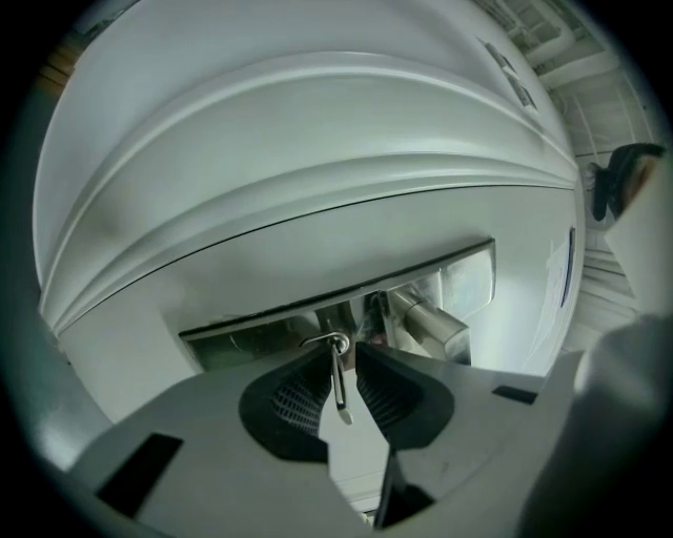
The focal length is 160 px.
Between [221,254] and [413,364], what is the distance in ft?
0.44

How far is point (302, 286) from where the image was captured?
109 millimetres

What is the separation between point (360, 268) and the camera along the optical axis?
113 mm

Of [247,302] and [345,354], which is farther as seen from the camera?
[345,354]

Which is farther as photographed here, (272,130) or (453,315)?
(453,315)

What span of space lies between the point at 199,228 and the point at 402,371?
5.84 inches

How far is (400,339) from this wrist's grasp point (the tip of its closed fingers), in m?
0.04

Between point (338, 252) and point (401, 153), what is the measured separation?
8.6 cm

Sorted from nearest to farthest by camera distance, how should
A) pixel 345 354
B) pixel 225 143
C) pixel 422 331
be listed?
pixel 225 143, pixel 422 331, pixel 345 354

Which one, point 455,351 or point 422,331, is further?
point 422,331

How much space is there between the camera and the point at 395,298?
4.27 inches

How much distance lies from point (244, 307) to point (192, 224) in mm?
70

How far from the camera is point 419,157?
0.326 feet

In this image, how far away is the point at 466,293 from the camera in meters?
0.12

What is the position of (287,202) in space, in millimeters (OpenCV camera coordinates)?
(-33, -42, 96)

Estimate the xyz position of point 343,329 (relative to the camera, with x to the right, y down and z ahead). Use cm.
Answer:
(0.4, 4.6, 11.0)

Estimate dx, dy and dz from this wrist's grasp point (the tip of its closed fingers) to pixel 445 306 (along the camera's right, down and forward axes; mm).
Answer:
(85, -19, 10)

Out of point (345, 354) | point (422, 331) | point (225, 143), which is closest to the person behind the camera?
point (225, 143)

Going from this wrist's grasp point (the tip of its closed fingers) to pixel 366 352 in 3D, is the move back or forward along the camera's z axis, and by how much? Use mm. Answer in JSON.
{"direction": "back", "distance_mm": 22}

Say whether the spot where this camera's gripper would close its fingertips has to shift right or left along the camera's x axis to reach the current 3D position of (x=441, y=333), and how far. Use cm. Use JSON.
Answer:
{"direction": "right", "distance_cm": 5.0}

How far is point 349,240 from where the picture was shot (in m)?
0.11

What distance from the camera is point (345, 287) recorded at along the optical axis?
0.372 feet

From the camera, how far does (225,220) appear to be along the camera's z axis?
0.09m

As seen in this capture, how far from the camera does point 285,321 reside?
103 millimetres

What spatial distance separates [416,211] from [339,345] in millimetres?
124

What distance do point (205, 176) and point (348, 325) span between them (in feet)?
0.46

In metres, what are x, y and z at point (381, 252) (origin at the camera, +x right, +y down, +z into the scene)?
(0.032, -0.010, 0.114)
